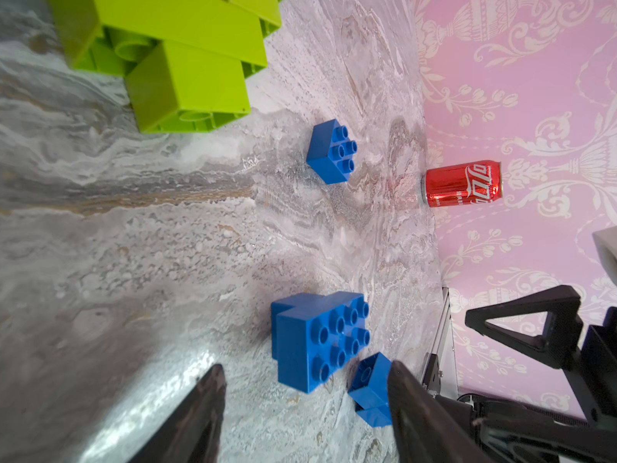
Does the point at <461, 389> sit beyond the 30 centimeters mark from the camera?
Yes
Compute the norm of the vector from the point at <107, 404> to the point at <461, 389>. Answer in centimetres. Digits only.
85.8
Is the point at <211, 419> in excess of 15 centimeters from the lens?
No
Kindly provide the distance between the point at <118, 134> and the point at <506, 181>. Answer in centimetres. Digits only.
64.2
What's the distance to the point at <118, 134> from the camera position (centimetres)? Digits only.
9.6
Does the point at <30, 398> sit beyond the 14 centimeters mark from the camera?
No
